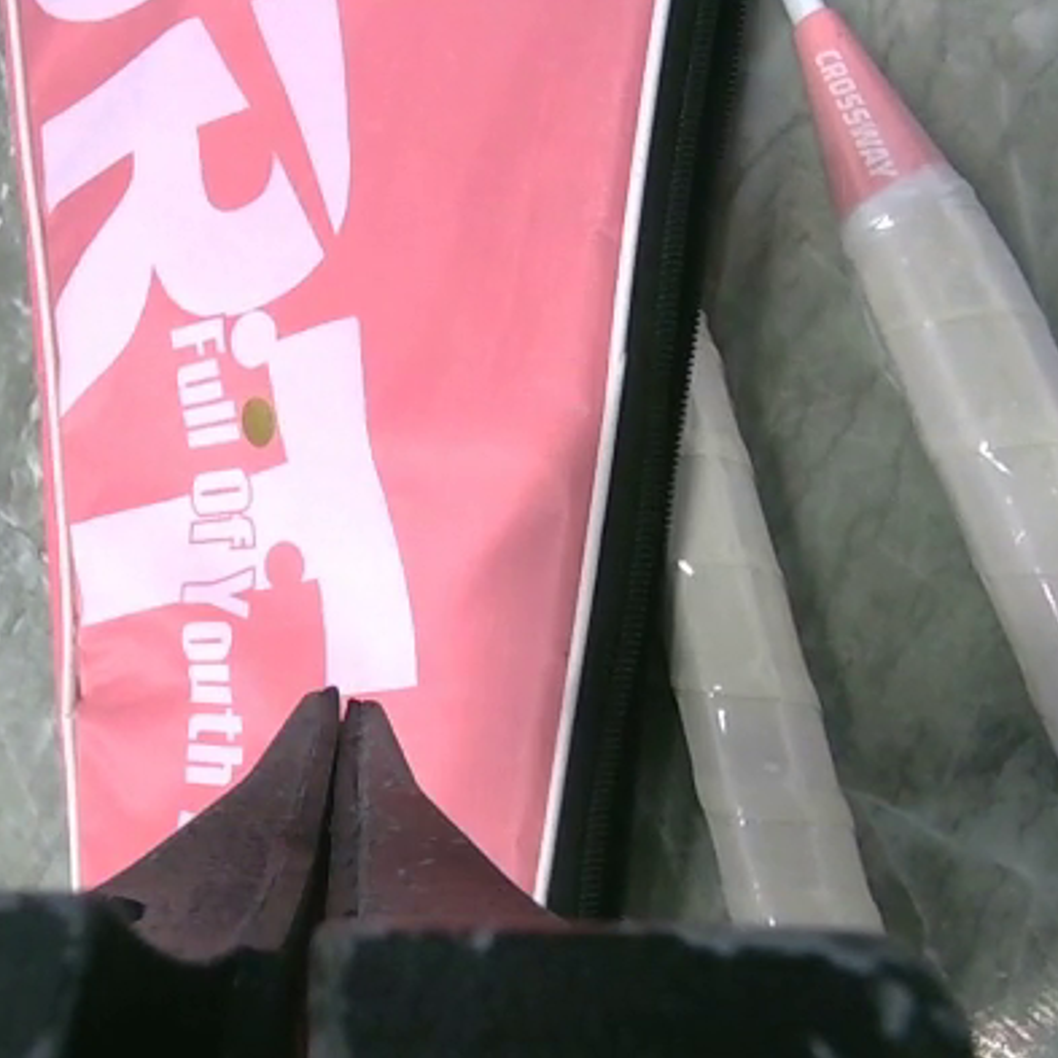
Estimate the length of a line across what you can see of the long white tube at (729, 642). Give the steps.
Actual size ≈ 2.4 cm
Endpoints: (671, 659), (793, 624)
Size in the image = √((793 − 671)² + (659 − 624)²) = 127 px
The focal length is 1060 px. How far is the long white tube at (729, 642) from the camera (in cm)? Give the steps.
Depth = focal length × actual size ÷ size in the image = 1060 × 2.4 ÷ 127 = 20.0 cm
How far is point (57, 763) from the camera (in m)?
0.30
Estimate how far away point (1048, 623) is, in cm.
17.6
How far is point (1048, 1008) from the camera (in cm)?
19.0
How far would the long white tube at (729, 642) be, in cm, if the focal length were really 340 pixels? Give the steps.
Depth = focal length × actual size ÷ size in the image = 340 × 2.4 ÷ 127 = 6.4 cm
